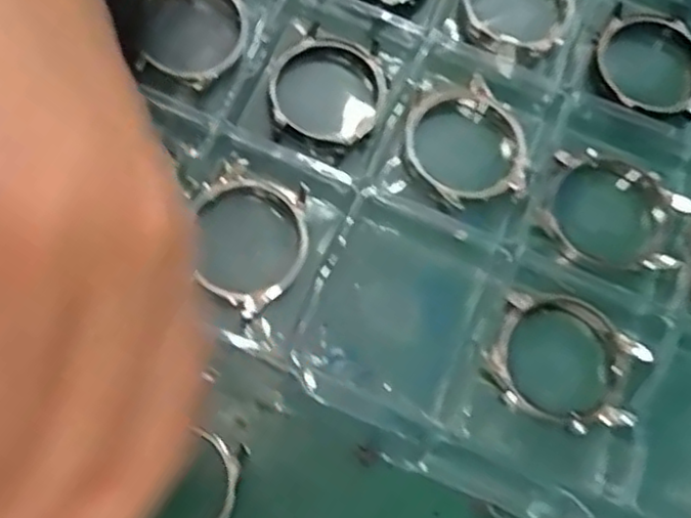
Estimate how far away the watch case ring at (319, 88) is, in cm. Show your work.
Edges: (266, 95), (387, 95)
True size ≈ 4.8 cm
Apparent size = 387 − 266 = 121 px
Focal length ≈ 690 px
Distance = focal length × true size ÷ apparent size = 690 × 4.8 ÷ 121 = 27.4 cm
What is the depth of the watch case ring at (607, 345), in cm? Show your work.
Edges: (482, 365), (635, 417)
True size ≈ 5.8 cm
Apparent size = √((635 − 482)² + (417 − 365)²) = 162 px
Distance = focal length × true size ÷ apparent size = 690 × 5.8 ÷ 162 = 24.7 cm
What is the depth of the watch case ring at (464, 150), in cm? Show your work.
Edges: (473, 80), (473, 204)
True size ≈ 4.8 cm
Apparent size = 204 − 80 = 124 px
Distance = focal length × true size ÷ apparent size = 690 × 4.8 ÷ 124 = 26.7 cm
